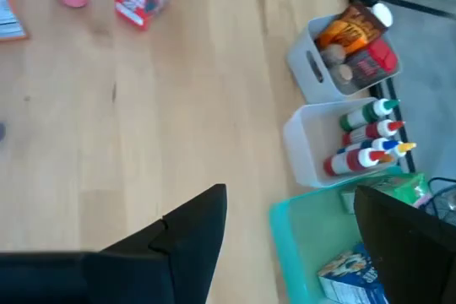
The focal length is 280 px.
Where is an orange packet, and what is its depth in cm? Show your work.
Position in the image: (358, 28)
Edge pixels: (336, 19), (362, 47)
Size in the image = √((362 − 336)² + (47 − 19)²) = 38 px
Actual size ≈ 6.8 cm
Depth = focal length × actual size / size in the image = 280 × 6.8 / 38 = 50.1 cm
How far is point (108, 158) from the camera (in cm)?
33.9
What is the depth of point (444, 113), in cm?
218.7
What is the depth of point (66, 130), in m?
0.325
